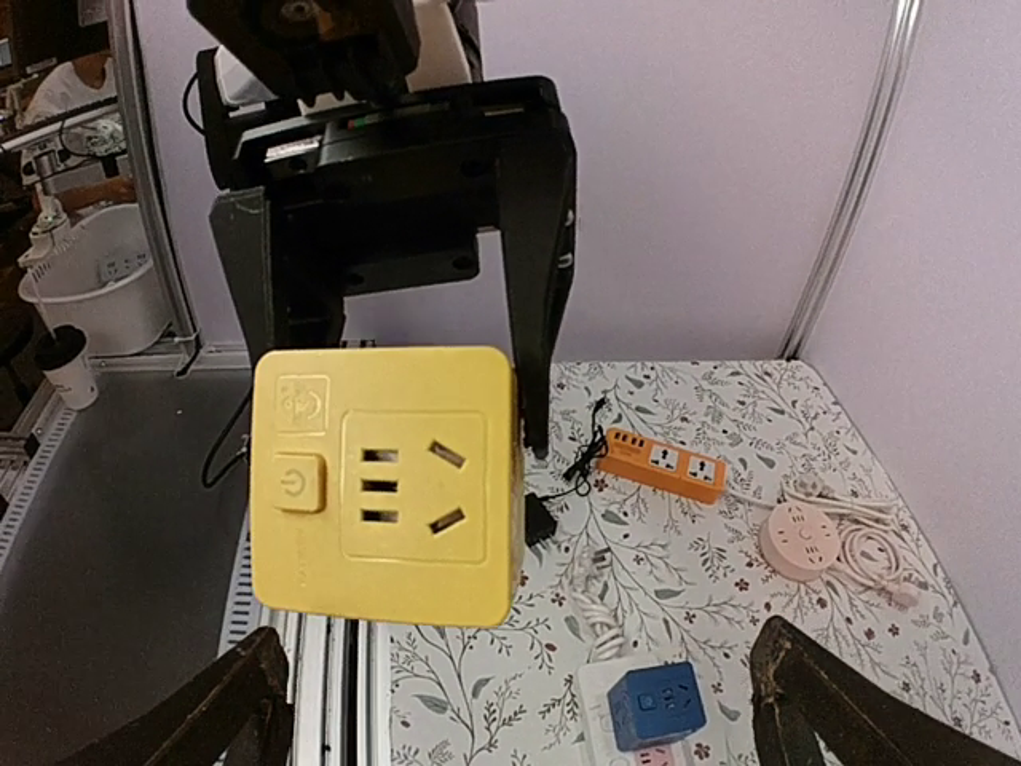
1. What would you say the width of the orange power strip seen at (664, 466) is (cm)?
I'd estimate 5.3cm.
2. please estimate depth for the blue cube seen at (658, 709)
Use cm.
Roughly 35.7cm from the viewpoint.
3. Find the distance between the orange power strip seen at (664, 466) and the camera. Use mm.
About 631mm from the camera.
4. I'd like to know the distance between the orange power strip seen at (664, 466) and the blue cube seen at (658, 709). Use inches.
They're about 12.6in apart.
